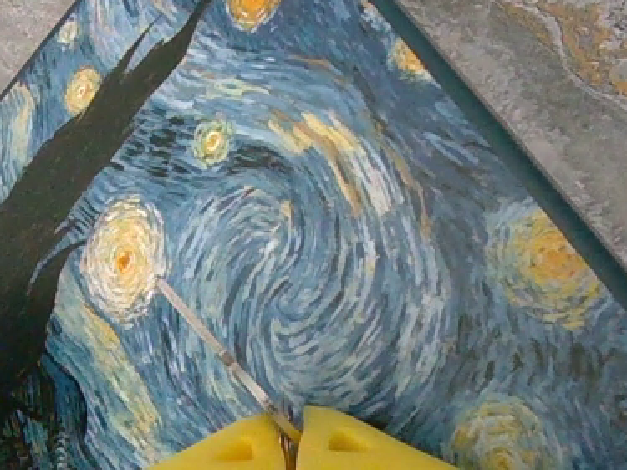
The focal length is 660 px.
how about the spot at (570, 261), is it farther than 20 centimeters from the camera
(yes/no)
no
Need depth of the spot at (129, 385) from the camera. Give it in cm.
12.2 centimeters
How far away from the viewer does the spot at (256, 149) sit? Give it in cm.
11.2 centimeters
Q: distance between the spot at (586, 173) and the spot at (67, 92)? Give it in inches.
4.8 inches
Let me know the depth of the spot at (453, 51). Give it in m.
0.175 meters
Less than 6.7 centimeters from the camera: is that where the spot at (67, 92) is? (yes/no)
no
